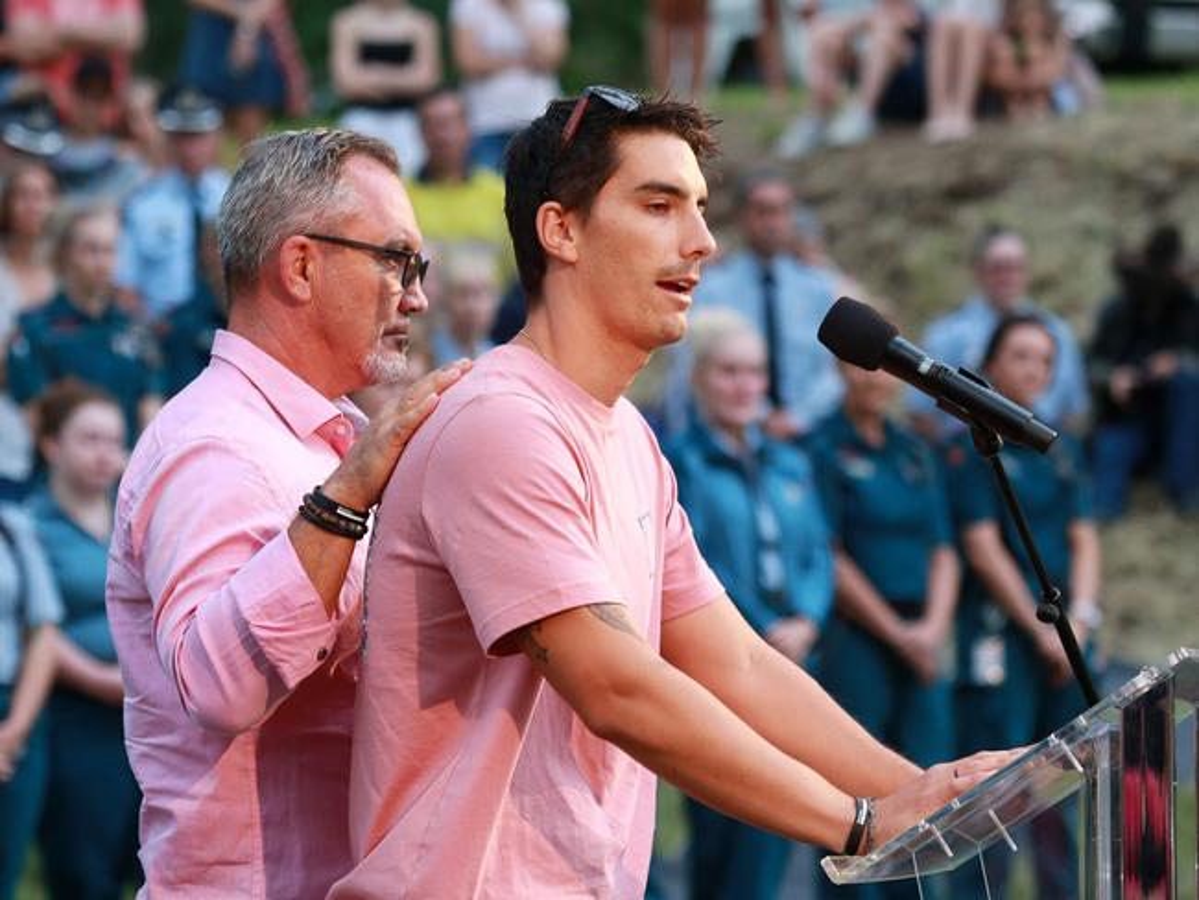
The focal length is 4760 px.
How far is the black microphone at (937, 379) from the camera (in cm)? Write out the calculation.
Edge pixels: (826, 314), (1049, 449)
Physical span across the view ~ 39.2 cm
Span in the image = sqrt((1049 - 826)**2 + (449 - 314)**2) = 261 px
Distance from the camera = focal length * physical span / span in the image = 4760 * 39.2 / 261 = 714.9 cm
